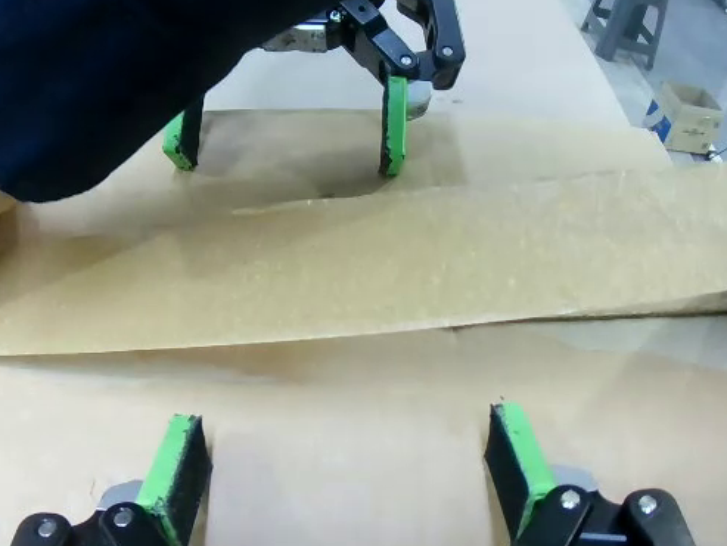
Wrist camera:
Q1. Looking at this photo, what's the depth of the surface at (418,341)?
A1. 7.1 in

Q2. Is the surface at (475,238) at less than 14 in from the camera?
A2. yes

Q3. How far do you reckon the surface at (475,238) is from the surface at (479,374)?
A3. 1.8 in

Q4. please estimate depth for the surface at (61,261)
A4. 7.4 in

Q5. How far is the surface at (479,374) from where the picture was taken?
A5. 6.9 in

